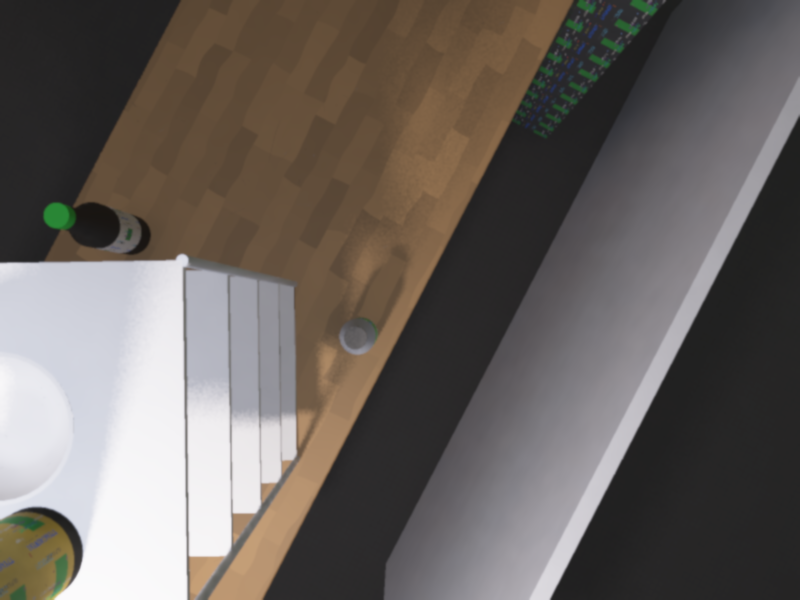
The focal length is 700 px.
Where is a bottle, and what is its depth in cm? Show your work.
Location: (100, 227)
Edges: (92, 247), (101, 204)
Apparent size = sqrt((101 - 92)^2 + (247 - 204)^2) = 44 px
True size: about 5.7 cm
Distance = focal length * true size / apparent size = 700 * 5.7 / 44 = 90.7 cm
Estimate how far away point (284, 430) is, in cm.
105.3
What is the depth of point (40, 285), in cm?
51.7
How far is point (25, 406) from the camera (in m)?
0.51
